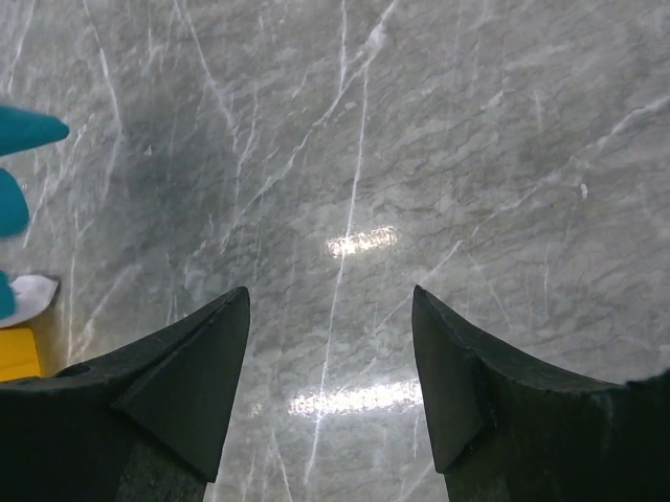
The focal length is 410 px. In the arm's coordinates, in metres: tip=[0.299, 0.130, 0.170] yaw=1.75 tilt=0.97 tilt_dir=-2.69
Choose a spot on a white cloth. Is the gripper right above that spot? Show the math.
White cloth: pixel (34, 290)
Where the gripper would land: (419, 283)
Gap right in the picture ~ -0.385 m
Gap up in the picture ~ -0.012 m
Picture right, in the arm's axes = (cos(yaw), sin(yaw)) = (cos(1.75), sin(1.75)) = (-0.178, 0.984)
Picture up, in the arm's axes = (-sin(yaw), cos(yaw)) = (-0.984, -0.178)
Move = gap right * picture right + gap up * picture up = -0.385 * (-0.178, 0.984) + (-0.012) * (-0.984, -0.178) = (0.080, -0.377) m
Goal = tip + move = (0.299, 0.130) + (0.080, -0.377) = (0.379, -0.247) m
Distance to move = sqrt(0.080**2 + (-0.377)**2) = 0.385 m
Lined up (within 0.02 m)? 0.385 >= 0.02, so no
